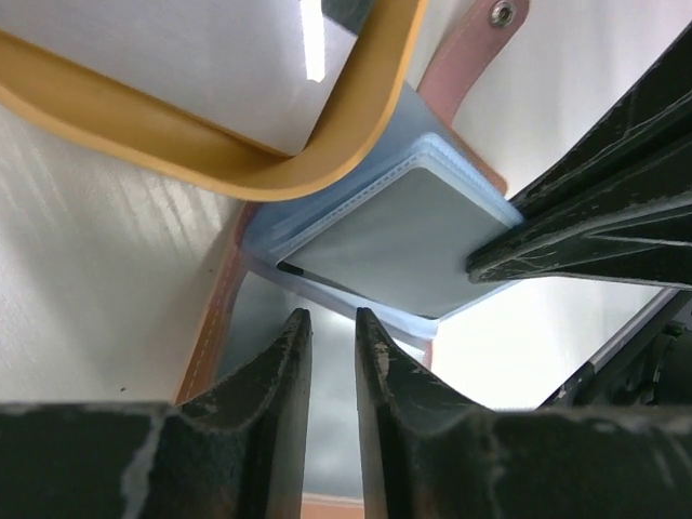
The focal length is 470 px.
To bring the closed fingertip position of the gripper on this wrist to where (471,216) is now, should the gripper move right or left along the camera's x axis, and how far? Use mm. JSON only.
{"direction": "right", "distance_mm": 40}

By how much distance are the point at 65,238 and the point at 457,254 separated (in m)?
0.113

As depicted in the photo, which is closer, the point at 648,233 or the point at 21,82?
the point at 21,82

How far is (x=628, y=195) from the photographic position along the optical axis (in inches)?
4.66

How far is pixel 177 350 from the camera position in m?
0.143

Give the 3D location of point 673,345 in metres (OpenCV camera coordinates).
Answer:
(0.227, 0.060, 0.326)

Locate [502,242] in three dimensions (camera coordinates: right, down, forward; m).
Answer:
(0.047, -0.005, 0.141)

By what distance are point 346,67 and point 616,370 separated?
0.928 feet

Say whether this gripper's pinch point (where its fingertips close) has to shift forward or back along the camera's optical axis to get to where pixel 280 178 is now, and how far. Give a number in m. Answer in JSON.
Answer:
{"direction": "back", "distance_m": 0.036}

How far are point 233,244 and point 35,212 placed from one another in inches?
2.11

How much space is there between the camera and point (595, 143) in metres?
0.128

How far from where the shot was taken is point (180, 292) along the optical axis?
0.140m

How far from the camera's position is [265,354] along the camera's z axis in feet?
0.338

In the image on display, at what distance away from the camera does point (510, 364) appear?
25.0 centimetres

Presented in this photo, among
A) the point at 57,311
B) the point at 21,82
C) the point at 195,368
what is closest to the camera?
the point at 21,82

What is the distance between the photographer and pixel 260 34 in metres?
0.114

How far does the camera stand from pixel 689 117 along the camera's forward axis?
11.3 centimetres

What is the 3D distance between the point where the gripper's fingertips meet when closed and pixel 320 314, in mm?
13

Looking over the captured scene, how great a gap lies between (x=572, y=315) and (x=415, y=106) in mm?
190

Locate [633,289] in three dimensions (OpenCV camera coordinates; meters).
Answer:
(0.194, 0.020, 0.318)

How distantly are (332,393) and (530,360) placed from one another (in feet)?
0.454

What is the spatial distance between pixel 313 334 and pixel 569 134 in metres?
0.176

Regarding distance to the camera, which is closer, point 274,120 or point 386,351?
point 386,351

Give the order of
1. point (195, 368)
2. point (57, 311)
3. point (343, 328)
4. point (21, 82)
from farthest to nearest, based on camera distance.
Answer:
point (343, 328)
point (195, 368)
point (57, 311)
point (21, 82)

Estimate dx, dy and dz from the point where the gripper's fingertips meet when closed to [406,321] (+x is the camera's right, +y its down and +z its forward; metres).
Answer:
(0.028, 0.005, 0.035)

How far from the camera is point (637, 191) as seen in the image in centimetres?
11.7

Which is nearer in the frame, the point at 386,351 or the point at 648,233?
the point at 386,351
